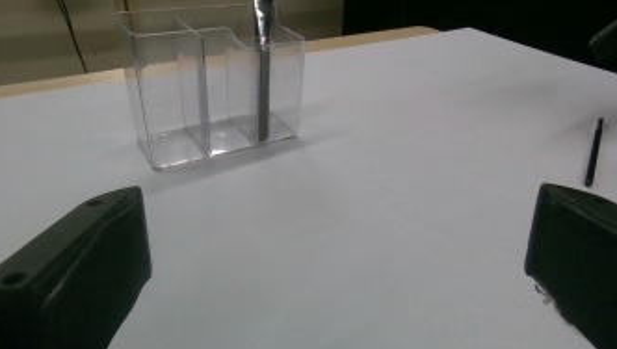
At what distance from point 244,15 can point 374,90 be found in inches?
7.26

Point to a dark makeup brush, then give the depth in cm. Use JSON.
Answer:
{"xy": [262, 54], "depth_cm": 29.2}

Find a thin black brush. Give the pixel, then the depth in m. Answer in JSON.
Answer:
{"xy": [593, 151], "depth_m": 0.368}

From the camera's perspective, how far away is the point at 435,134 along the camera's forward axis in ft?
1.25

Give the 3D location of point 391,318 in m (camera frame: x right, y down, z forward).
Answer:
(0.042, 0.074, 0.208)

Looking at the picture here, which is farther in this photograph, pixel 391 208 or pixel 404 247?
pixel 391 208

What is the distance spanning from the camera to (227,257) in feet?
0.77

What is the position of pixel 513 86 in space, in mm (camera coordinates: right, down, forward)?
(250, -107, 495)

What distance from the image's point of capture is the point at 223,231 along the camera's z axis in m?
0.25

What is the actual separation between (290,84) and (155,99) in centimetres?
10.5

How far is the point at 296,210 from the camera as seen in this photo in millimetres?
273

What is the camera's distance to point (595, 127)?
1.367ft

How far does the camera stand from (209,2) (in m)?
1.53

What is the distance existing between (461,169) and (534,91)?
22.9 centimetres

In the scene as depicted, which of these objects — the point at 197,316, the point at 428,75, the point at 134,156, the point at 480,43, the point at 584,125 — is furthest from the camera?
the point at 480,43

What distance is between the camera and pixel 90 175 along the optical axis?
0.29m

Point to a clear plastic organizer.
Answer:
[199,91]

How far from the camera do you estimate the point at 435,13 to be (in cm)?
141.6

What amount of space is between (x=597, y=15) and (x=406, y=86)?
0.82 metres

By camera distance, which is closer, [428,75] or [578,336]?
[578,336]
